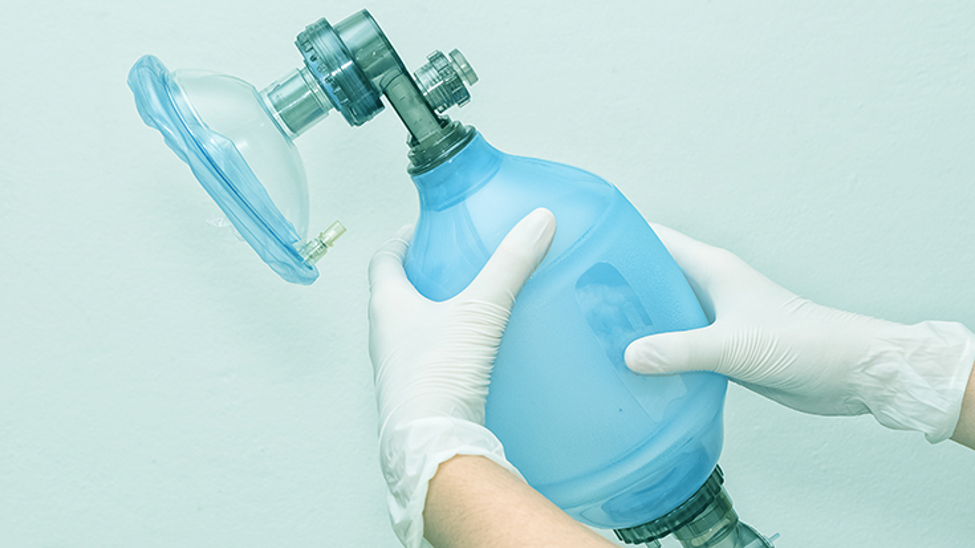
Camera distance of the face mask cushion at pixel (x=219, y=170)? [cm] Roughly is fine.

45 centimeters.

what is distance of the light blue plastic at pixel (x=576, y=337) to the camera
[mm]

467 millimeters.

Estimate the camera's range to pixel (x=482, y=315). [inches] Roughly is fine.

19 inches.

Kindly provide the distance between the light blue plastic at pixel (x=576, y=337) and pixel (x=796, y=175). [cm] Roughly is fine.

28 centimeters.

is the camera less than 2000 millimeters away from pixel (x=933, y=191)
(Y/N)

Y.

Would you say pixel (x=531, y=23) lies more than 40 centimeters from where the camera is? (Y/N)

Y.

